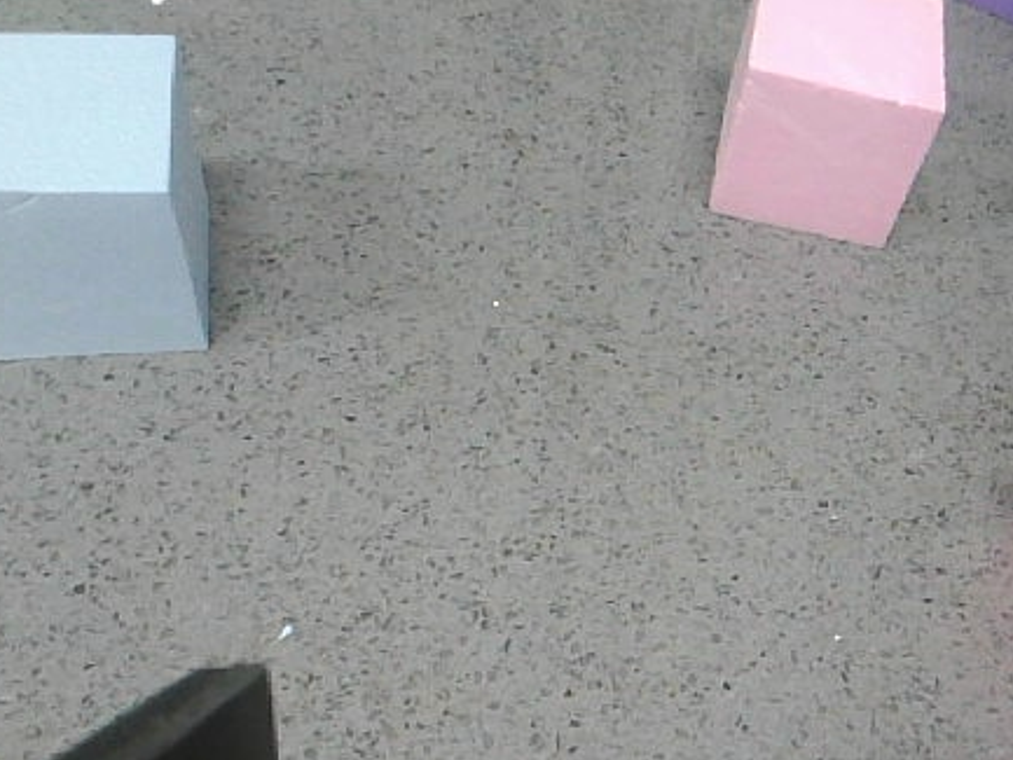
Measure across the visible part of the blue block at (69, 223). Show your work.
Real span ≈ 8.2 cm
Edges: (69, 36), (69, 354)
Span in the image = 354 - 36 = 318 px
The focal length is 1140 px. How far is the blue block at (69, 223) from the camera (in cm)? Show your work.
Depth = focal length × real span / span in the image = 1140 × 8.2 / 318 = 29.4 cm
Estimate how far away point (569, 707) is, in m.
0.29
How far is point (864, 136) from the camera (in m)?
0.36
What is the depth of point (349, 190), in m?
0.37
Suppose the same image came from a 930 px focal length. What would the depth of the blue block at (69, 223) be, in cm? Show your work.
Depth = focal length × real span / span in the image = 930 × 8.2 / 318 = 24.0 cm
